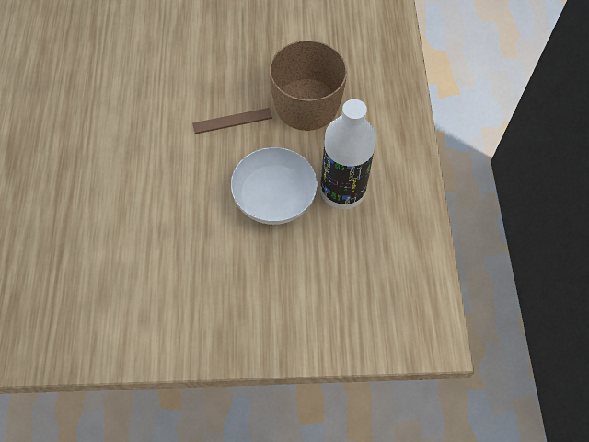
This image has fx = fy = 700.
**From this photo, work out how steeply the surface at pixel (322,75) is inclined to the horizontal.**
81 degrees

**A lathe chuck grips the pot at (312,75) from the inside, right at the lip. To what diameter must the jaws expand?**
11.0 cm

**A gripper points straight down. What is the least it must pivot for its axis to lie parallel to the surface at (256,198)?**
90 degrees

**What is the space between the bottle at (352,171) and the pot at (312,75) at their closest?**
7.2 cm

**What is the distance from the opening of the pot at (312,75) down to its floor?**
7.9 cm

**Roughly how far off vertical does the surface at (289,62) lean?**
4 degrees

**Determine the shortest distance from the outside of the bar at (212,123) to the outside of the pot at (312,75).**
0.9 cm

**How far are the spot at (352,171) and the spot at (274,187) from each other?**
14.3 cm

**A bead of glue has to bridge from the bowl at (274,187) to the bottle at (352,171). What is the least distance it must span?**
0.7 cm

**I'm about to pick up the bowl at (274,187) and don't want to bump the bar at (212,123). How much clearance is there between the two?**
7.9 cm

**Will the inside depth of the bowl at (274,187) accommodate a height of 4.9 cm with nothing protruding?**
no

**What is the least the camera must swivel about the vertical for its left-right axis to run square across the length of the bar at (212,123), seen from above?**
74 degrees

